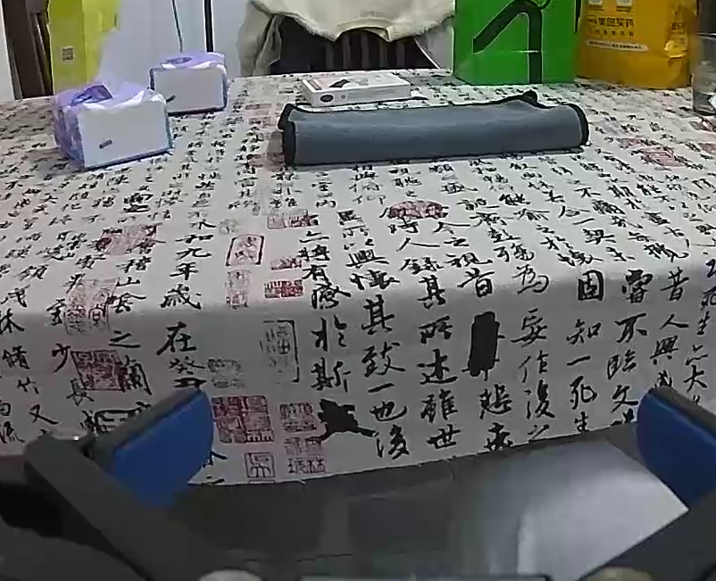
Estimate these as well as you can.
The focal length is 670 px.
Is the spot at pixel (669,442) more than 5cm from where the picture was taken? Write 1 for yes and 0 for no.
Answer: 1
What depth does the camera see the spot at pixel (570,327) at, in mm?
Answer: 388
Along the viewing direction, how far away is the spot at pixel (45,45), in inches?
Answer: 43.3
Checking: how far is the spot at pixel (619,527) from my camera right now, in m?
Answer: 0.361
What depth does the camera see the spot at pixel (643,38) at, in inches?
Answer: 35.1
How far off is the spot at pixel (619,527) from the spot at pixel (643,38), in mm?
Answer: 794
